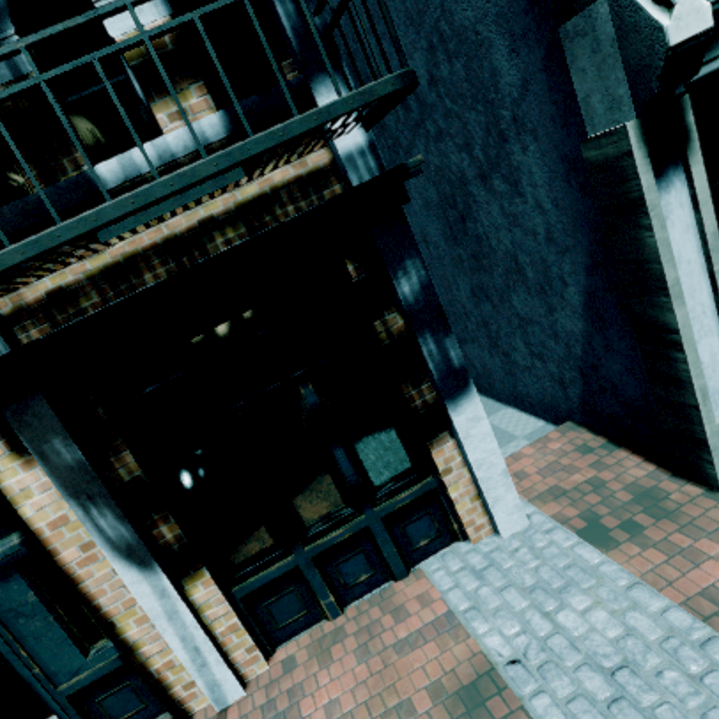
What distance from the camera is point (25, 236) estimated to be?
4052mm

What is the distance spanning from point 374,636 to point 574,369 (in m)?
3.52

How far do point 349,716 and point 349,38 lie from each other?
7.69 m

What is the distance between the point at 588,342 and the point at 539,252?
40.8 inches

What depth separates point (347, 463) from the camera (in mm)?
5016

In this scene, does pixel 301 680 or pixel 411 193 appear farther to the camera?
pixel 411 193

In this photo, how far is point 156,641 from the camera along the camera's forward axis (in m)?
4.64

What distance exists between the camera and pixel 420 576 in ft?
17.2

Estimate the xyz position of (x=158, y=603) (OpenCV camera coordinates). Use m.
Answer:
(-1.63, 2.00, 4.44)

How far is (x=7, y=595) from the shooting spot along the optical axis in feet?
14.6

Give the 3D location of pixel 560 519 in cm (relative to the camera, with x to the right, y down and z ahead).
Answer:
(188, 152, 516)

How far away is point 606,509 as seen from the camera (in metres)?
5.03

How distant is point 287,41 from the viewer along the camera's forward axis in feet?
14.0

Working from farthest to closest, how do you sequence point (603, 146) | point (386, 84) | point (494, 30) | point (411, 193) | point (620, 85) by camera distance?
point (411, 193) > point (494, 30) > point (603, 146) > point (620, 85) > point (386, 84)

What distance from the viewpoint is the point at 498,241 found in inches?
256

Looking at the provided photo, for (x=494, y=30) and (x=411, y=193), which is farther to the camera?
(x=411, y=193)

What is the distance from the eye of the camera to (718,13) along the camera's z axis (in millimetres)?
3801

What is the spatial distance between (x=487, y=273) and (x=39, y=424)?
5.15 metres

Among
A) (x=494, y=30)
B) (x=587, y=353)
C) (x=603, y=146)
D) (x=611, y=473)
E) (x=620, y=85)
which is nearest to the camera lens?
(x=620, y=85)

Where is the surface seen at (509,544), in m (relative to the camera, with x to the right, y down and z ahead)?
(1.39, 1.73, 5.10)

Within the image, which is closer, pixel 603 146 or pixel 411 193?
pixel 603 146

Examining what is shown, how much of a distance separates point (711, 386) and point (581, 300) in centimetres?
146

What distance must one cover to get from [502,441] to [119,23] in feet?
19.4
